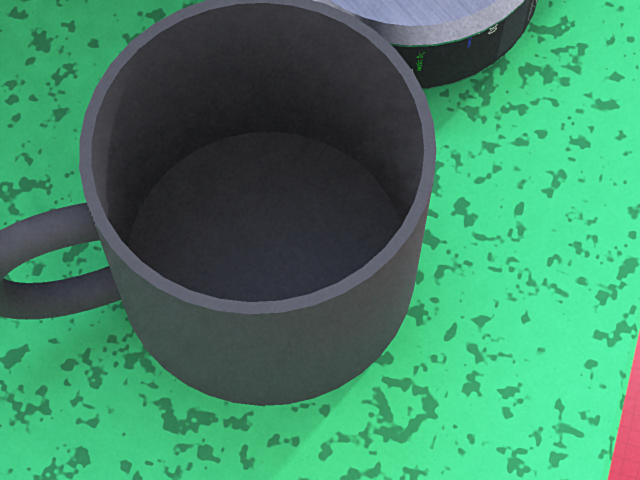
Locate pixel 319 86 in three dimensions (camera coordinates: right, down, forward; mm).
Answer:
(0, -43, 402)

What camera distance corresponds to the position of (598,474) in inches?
15.68

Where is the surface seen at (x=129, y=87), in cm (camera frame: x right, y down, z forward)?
(-4.9, -3.9, 37.1)

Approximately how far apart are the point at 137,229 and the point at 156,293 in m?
0.082

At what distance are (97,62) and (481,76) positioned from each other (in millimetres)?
119

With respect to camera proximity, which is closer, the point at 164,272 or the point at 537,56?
the point at 164,272

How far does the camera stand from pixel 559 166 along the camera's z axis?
17.11 inches

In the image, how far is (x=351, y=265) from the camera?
41.8 cm

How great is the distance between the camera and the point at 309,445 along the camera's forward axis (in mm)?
401

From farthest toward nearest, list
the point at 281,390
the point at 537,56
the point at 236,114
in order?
1. the point at 537,56
2. the point at 236,114
3. the point at 281,390

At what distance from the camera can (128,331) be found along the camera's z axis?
0.414 m

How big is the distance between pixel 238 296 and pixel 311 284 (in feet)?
0.070

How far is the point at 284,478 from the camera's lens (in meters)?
0.398

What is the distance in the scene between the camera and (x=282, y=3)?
367 mm

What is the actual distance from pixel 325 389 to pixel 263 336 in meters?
0.058

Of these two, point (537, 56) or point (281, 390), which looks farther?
point (537, 56)

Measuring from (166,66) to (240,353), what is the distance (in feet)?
0.258

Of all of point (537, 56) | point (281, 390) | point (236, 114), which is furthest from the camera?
point (537, 56)

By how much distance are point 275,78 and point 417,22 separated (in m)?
0.044

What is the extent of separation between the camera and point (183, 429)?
1.322 ft

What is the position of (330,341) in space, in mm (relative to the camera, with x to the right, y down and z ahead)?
(3, 26, 366)

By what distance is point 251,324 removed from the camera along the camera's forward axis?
1.121 feet

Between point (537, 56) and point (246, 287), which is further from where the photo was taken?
point (537, 56)
